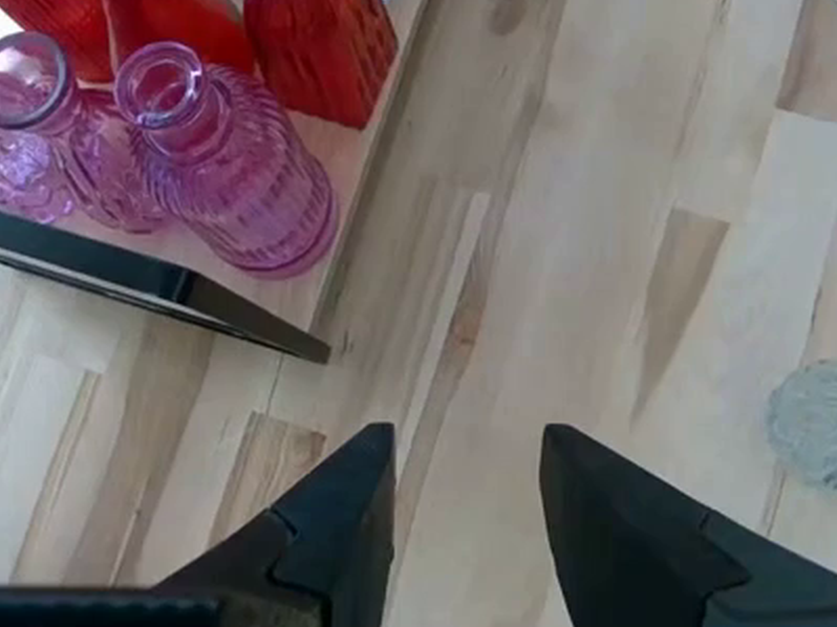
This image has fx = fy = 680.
Q: open gripper how much for the ribbed pink vase at pixel (x=235, y=177)? Give it in mm.
A: I'd estimate 55 mm.
Q: What's the camera's distance to the ribbed pink vase at pixel (x=235, y=177)? Give it in mm.
A: Roughly 245 mm from the viewpoint.
